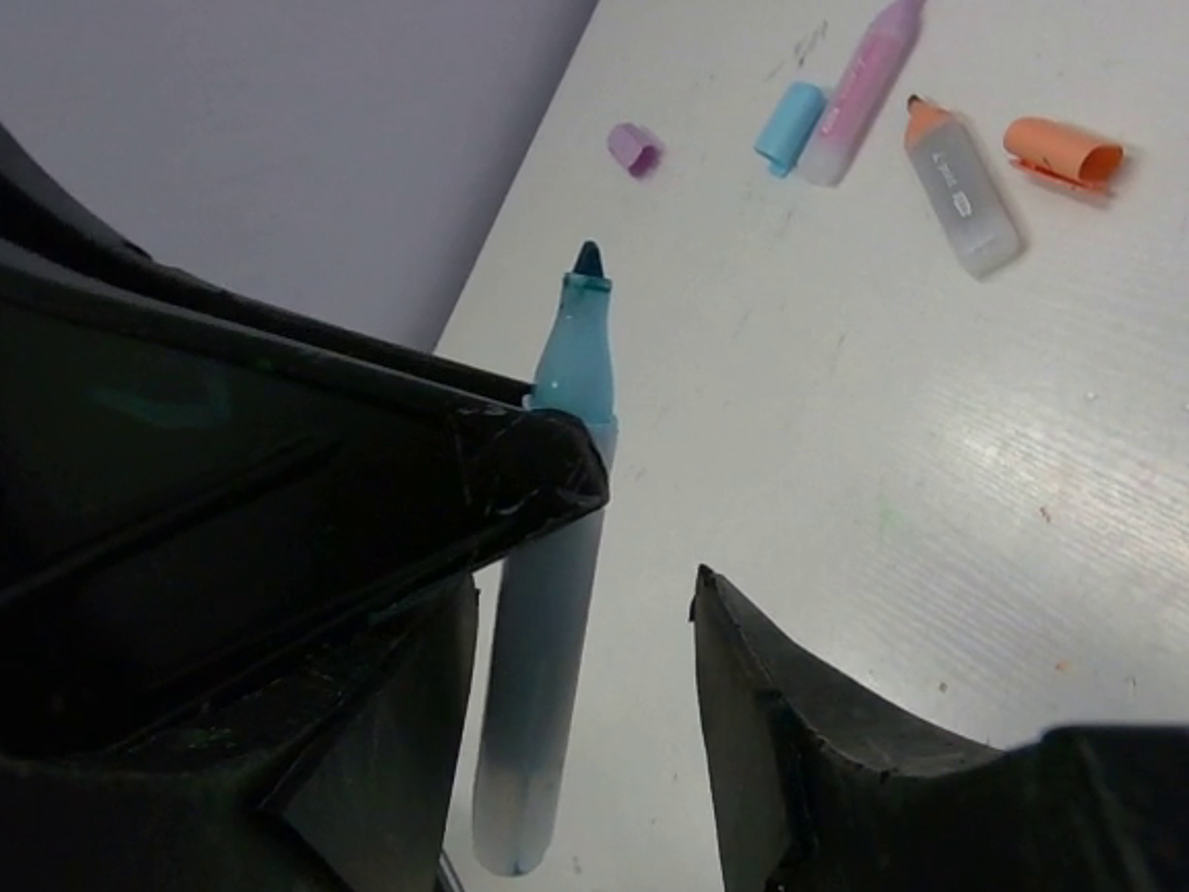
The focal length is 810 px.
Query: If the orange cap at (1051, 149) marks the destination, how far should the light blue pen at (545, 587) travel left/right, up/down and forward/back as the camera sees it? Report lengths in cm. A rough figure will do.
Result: 18 centimetres to the right, 15 centimetres up, 19 centimetres forward
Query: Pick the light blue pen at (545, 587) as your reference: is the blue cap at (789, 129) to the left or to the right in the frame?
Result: Right
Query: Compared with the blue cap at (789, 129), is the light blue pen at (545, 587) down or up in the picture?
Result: Down
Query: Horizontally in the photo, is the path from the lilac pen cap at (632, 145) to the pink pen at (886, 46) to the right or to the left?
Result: Right
